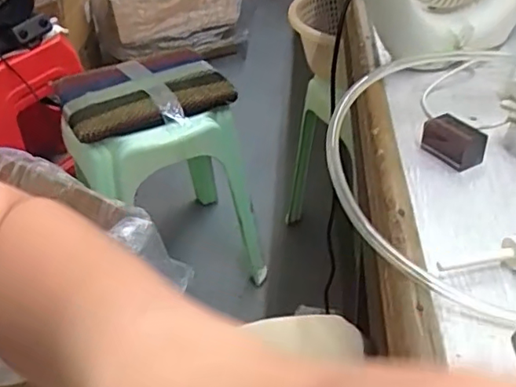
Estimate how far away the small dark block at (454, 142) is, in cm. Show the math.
Endpoints: (423, 126), (483, 158)
Real size ≈ 5.0 cm
Apparent size = √((483 - 423)² + (158 - 126)²) = 68 px
Focal length ≈ 570 px
Distance from the camera = focal length × real size / apparent size = 570 × 5.0 / 68 = 41.9 cm
